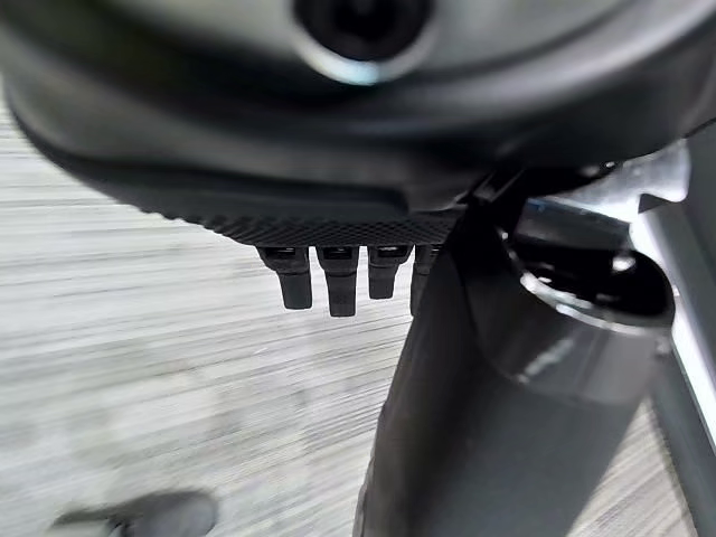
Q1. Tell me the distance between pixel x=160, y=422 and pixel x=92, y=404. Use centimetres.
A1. 9.5 centimeters

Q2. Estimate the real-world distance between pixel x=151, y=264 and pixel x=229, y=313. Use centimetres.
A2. 14.5 centimeters

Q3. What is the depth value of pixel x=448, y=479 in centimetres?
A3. 6.8 centimeters

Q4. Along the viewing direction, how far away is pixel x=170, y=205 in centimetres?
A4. 6.6 centimeters

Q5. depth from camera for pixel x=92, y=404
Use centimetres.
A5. 49.2 centimeters

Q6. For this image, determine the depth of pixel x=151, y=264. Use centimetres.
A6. 55.3 centimeters

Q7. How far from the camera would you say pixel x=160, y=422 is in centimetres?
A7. 51.8 centimeters

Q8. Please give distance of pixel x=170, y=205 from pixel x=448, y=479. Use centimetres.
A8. 7.6 centimeters

